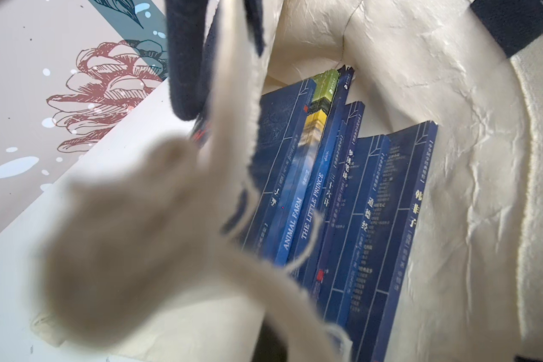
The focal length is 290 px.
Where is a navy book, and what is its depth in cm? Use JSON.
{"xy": [390, 232], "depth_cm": 18.3}
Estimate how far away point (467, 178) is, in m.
0.16
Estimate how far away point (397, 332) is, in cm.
18.0
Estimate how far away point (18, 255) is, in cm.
43.2
